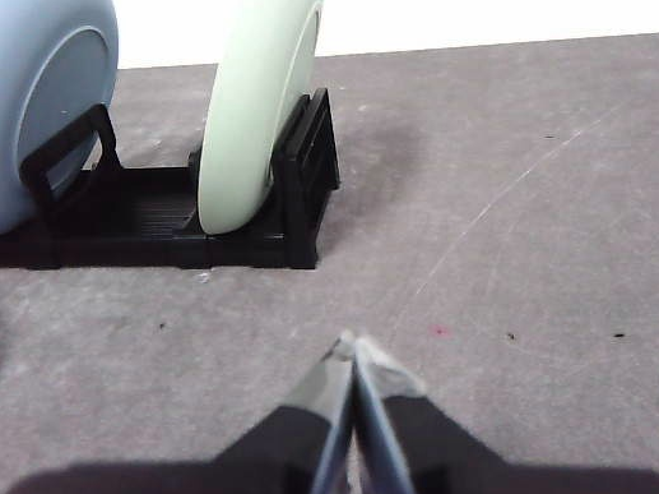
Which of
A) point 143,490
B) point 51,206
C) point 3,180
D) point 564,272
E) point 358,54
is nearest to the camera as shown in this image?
point 143,490

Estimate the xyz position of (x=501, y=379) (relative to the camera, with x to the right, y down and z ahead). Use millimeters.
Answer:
(82, 63, 272)

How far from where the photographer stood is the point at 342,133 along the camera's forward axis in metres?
0.537

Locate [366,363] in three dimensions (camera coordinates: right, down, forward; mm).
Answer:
(7, 23, 114)

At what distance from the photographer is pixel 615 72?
0.575 m

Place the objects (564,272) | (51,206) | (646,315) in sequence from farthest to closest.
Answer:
(51,206) > (564,272) > (646,315)

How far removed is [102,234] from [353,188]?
0.187 metres

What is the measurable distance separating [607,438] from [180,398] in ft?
0.647

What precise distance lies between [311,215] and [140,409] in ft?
0.502

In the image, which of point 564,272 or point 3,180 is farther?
point 3,180

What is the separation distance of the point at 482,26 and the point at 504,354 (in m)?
0.537

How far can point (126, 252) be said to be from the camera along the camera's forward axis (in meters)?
0.388

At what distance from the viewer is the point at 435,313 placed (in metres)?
0.317

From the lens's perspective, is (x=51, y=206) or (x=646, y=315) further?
(x=51, y=206)

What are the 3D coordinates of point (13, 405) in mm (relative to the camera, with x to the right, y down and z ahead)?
(-159, 80, 300)

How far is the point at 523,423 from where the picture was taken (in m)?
0.250

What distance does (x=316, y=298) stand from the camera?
341 millimetres

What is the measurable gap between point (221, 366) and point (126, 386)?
0.048 meters

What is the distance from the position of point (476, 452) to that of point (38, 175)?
1.201 feet

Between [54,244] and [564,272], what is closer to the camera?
[564,272]

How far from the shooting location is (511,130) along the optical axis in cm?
49.5

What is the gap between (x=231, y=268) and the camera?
0.378 meters

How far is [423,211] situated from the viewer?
40.5 cm
